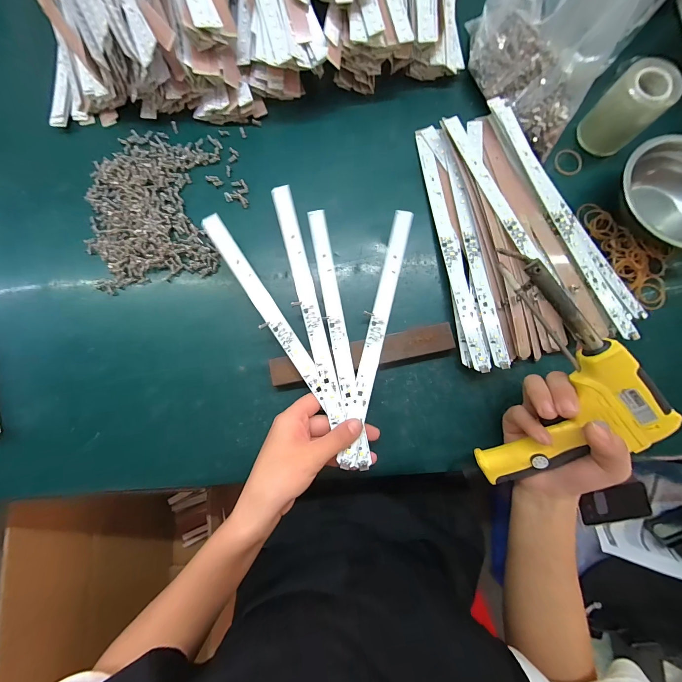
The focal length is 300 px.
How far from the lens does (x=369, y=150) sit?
360mm

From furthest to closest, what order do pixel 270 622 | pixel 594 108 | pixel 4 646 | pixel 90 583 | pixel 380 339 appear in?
pixel 90 583 > pixel 4 646 > pixel 594 108 > pixel 380 339 > pixel 270 622

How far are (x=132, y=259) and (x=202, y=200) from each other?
106 mm

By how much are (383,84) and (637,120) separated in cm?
28.7

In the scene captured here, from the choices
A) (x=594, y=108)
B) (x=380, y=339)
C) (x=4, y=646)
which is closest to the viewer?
(x=380, y=339)

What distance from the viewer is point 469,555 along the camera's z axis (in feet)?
1.381

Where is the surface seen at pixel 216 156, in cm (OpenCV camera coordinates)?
(-15.2, -22.5, 36.1)

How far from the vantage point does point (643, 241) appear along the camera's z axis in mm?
344

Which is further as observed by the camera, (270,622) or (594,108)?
(594,108)

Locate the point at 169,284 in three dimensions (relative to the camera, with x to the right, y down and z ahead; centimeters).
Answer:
(-20.0, -6.6, 34.4)

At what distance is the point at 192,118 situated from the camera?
0.368m

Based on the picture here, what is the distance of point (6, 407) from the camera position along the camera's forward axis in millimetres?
329

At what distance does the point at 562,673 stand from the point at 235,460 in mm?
371

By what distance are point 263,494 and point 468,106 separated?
1.587 feet

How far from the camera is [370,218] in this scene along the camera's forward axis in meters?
0.351

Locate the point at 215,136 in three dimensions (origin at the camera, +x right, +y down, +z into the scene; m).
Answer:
(-0.155, -0.253, 0.366)

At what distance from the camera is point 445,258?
33.1 centimetres

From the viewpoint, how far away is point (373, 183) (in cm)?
35.5

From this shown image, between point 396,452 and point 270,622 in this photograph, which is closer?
point 270,622

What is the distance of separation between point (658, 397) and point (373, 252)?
27.7 cm

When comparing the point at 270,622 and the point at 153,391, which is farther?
the point at 153,391

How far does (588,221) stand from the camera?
350 millimetres

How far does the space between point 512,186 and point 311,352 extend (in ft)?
1.002
